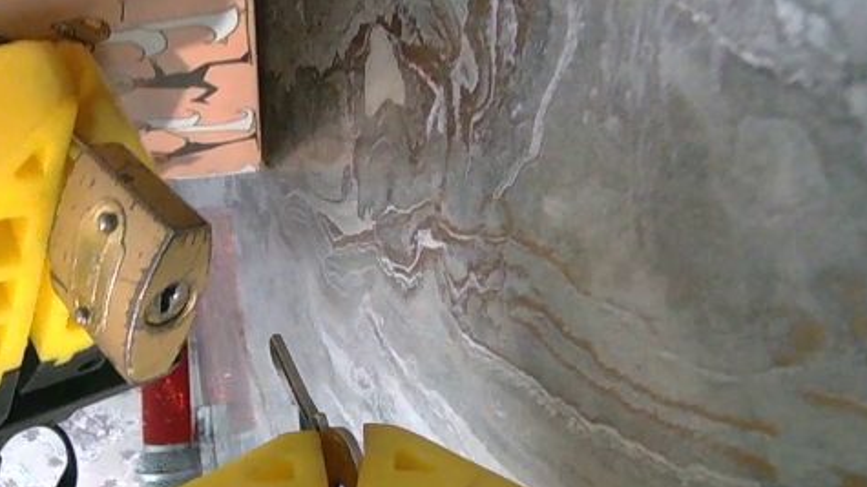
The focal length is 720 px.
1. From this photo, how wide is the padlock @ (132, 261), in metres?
0.026 metres.
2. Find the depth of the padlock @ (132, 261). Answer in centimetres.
9.9 centimetres.
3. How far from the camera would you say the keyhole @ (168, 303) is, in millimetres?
104 millimetres.
